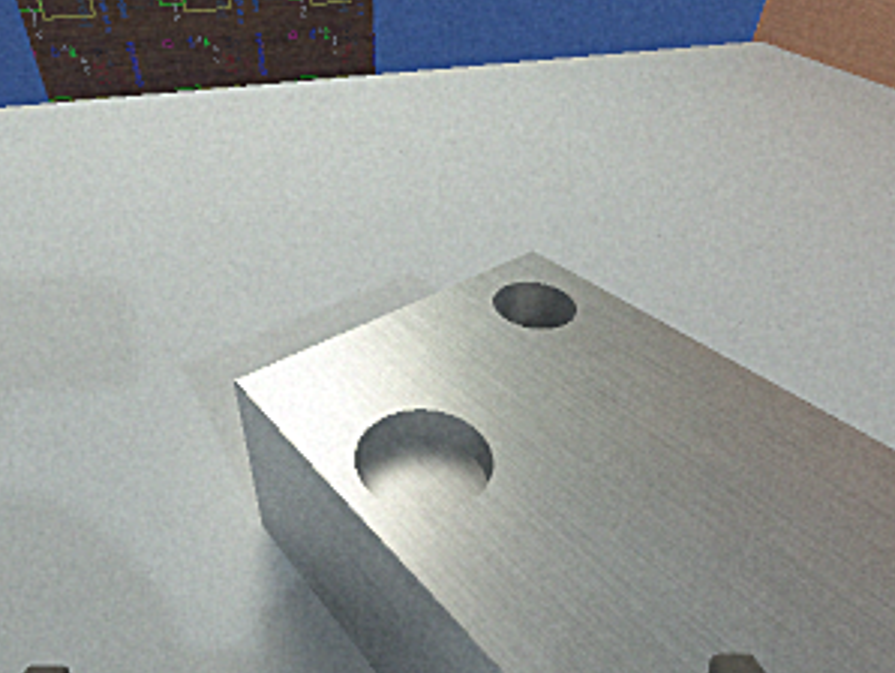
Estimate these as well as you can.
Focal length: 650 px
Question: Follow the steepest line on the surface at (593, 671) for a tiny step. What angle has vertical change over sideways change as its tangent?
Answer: 0 deg.

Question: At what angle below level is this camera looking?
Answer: 37 deg.

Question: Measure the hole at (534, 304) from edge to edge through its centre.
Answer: 3 centimetres.

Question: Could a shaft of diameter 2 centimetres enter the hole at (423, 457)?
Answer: Yes.

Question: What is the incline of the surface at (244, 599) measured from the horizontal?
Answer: 0 deg.

